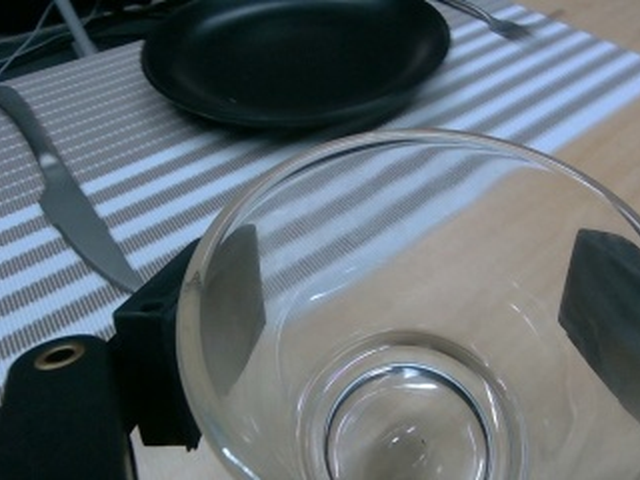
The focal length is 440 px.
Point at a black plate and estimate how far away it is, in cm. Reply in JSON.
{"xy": [299, 49], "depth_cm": 32.9}
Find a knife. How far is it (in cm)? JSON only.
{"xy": [71, 201], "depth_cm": 23.3}
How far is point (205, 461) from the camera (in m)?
0.15
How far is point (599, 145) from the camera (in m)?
0.27
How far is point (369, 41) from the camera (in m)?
0.33
